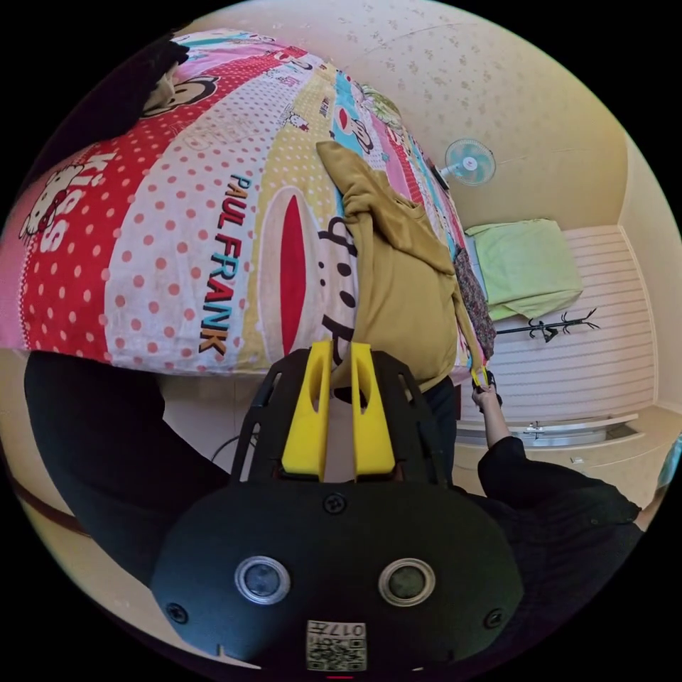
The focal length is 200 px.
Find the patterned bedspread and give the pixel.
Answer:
(177, 234)

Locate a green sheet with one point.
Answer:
(529, 266)

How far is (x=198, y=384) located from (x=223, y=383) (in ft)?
0.300

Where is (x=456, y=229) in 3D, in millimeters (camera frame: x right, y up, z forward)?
(670, 701, 957)

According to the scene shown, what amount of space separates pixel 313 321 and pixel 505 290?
7.221 feet

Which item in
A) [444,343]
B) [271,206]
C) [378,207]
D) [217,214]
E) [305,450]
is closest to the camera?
[305,450]

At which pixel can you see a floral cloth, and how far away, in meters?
[474, 302], 0.810 meters

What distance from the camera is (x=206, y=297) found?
0.412 feet

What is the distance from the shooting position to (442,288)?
1.585 feet

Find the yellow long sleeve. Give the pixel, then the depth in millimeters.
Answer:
[398,284], 314 millimeters

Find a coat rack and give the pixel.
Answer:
[548,328]

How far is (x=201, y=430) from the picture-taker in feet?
1.828

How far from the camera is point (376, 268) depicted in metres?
0.271

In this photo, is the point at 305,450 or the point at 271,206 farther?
the point at 271,206

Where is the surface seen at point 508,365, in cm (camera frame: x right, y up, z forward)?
(193.0, -20.6, 187.4)

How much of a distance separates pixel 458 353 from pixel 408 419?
587 mm

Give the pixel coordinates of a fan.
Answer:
(469, 161)

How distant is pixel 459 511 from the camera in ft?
0.134

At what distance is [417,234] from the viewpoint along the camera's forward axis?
1.397 feet

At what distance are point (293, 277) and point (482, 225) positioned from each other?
2.479m

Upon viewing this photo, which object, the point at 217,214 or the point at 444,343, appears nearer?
the point at 217,214

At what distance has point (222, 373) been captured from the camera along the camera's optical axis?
0.521 ft

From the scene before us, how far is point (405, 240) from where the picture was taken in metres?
0.370
